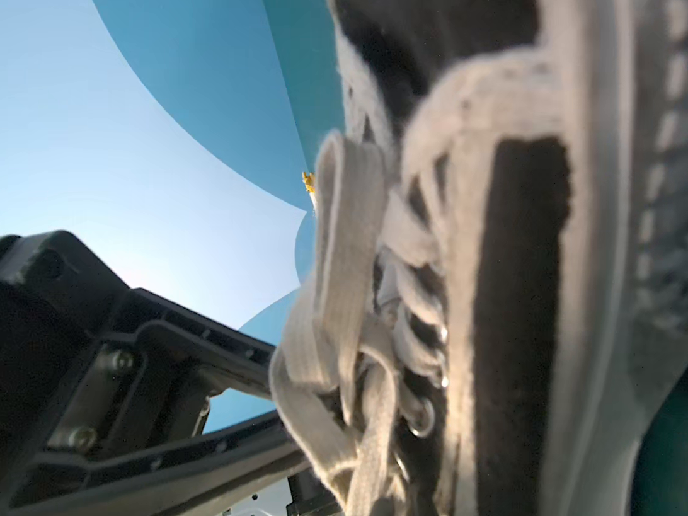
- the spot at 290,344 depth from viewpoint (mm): 94
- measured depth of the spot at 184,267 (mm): 732
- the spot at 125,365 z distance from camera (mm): 138
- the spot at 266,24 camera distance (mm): 598
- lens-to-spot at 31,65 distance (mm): 593
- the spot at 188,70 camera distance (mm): 617
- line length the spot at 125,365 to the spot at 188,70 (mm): 567
